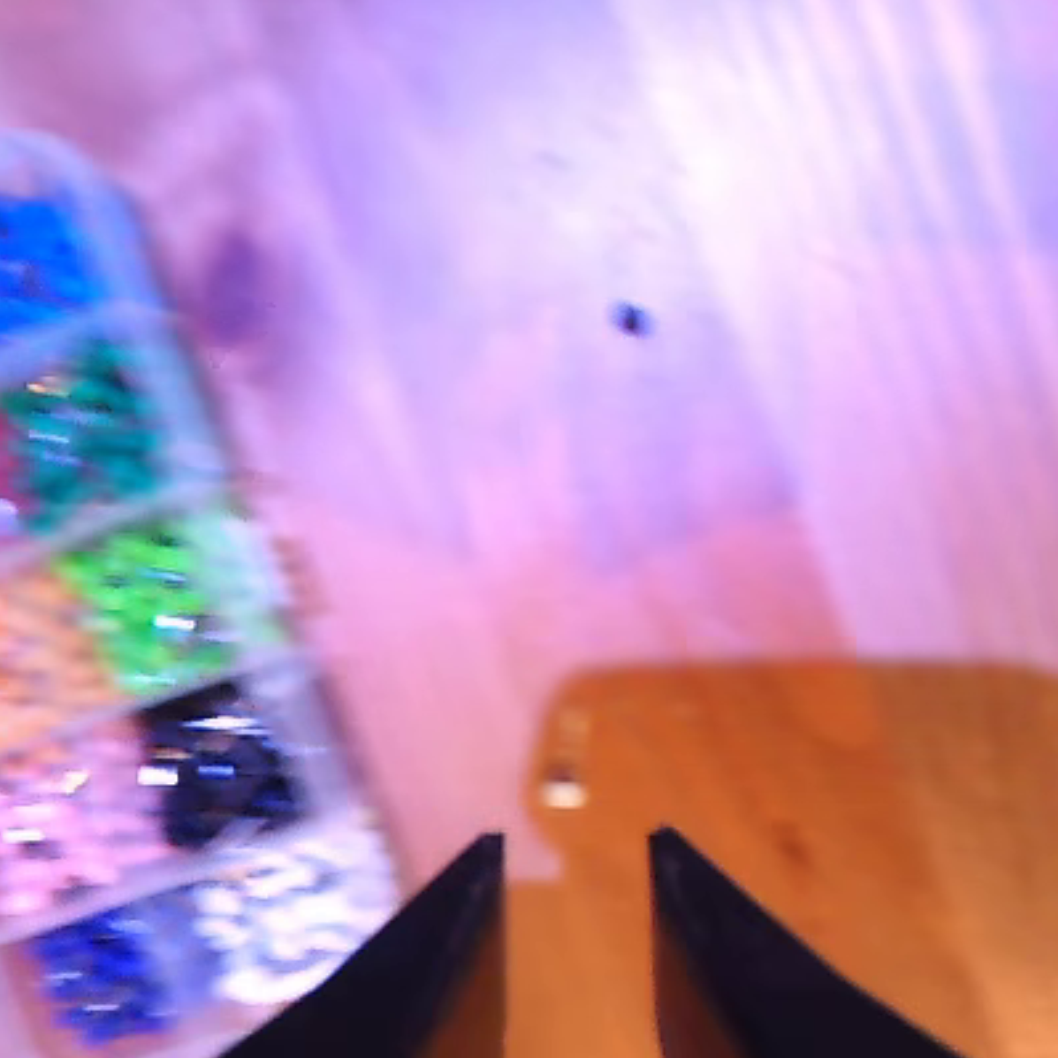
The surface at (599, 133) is 0 cm above the table.
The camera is 17 cm above the table.
